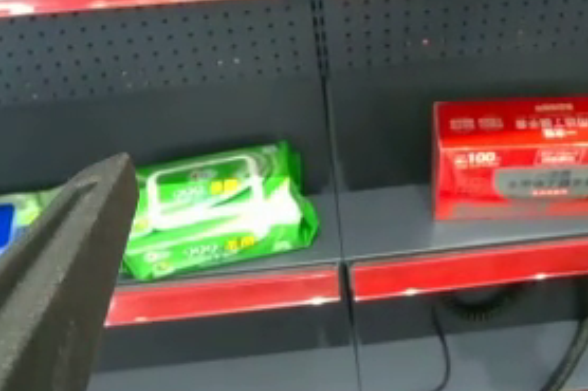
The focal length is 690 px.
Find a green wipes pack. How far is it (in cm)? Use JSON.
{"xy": [225, 212], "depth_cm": 60.6}
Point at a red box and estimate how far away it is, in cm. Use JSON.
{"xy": [563, 155], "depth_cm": 59.7}
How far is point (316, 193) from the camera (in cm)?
68.5
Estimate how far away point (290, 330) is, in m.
0.931
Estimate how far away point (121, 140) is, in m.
0.741
